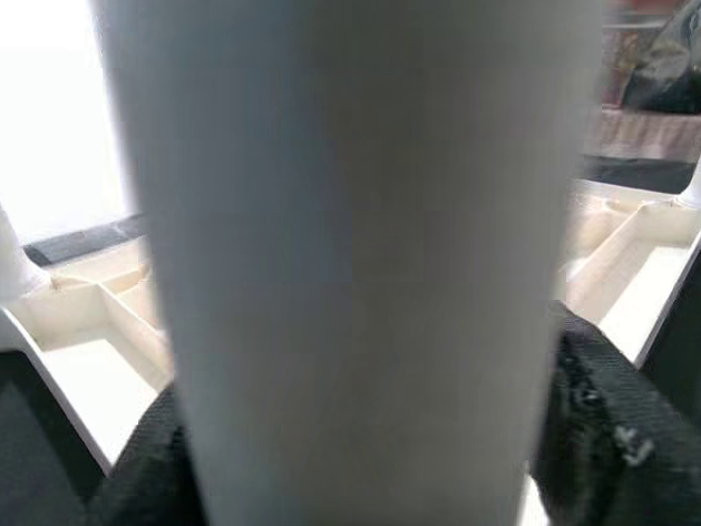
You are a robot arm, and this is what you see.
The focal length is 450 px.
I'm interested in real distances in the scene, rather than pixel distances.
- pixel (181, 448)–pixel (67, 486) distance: 22.6 cm
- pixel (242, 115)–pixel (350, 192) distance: 1.4 cm
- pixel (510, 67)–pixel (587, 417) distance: 4.7 cm
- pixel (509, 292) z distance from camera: 5.4 cm
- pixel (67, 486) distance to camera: 23.2 cm
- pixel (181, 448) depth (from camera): 6.3 cm
